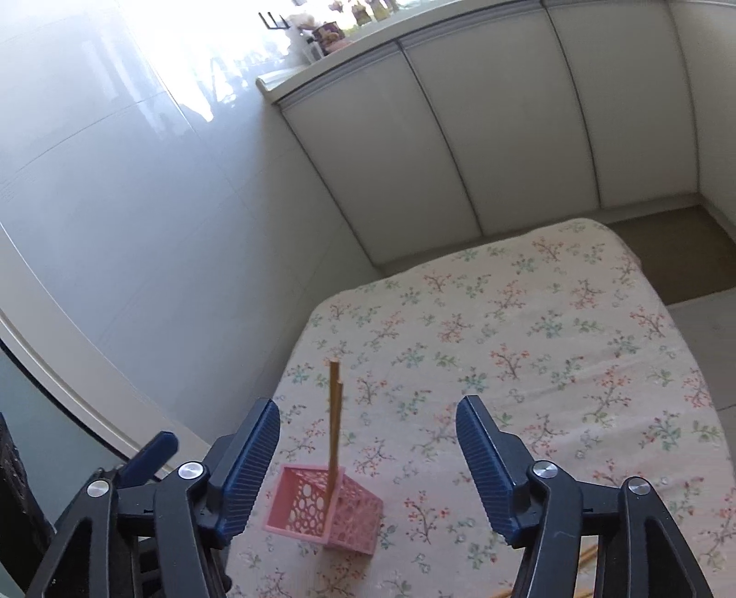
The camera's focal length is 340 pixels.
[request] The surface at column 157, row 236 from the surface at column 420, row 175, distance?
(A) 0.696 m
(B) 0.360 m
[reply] A
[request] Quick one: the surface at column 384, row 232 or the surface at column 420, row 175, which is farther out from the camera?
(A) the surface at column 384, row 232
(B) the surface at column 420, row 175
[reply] A
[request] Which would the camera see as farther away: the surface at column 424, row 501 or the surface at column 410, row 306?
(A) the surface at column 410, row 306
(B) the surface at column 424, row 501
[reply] A
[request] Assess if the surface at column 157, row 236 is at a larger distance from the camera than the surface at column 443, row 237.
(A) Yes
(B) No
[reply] B
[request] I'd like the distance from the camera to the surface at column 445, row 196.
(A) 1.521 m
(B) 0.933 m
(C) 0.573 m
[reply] B
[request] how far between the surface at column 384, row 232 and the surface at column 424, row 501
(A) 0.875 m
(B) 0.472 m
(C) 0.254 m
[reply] A
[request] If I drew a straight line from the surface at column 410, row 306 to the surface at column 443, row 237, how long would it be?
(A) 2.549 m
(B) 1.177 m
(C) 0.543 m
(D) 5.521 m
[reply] C
